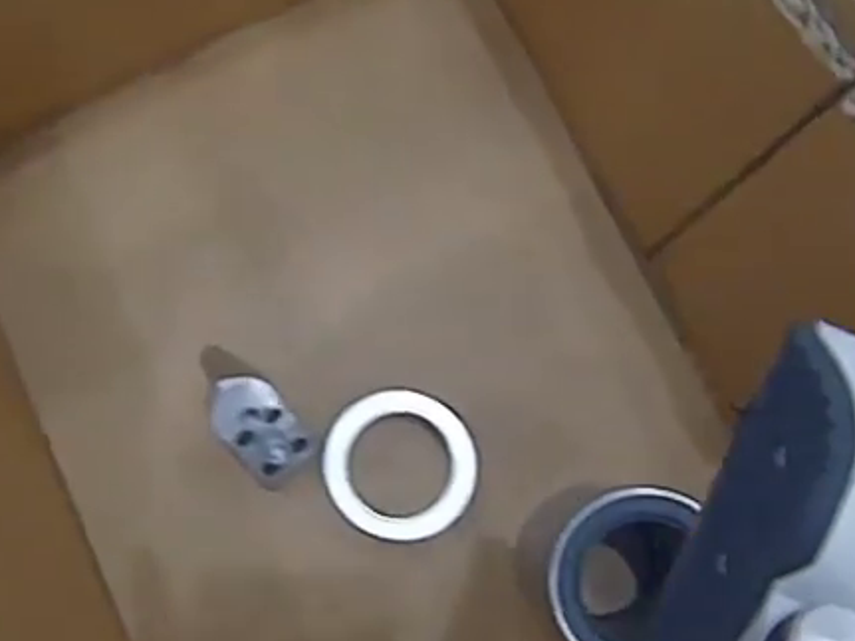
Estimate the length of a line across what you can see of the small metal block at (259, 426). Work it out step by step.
True size ≈ 4.3 cm
Edge pixels: (213, 377), (298, 469)
Apparent size = √((298 − 213)² + (469 − 377)²) = 125 px
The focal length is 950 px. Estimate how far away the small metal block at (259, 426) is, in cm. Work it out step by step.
Distance from the camera = focal length × true size / apparent size = 950 × 4.3 / 125 = 32.7 cm
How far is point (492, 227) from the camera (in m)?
0.342
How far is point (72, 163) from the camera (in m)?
0.362
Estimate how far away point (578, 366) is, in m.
0.332
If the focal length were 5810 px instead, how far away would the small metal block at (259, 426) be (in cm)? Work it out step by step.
Distance from the camera = focal length × true size / apparent size = 5810 × 4.3 / 125 = 199.9 cm
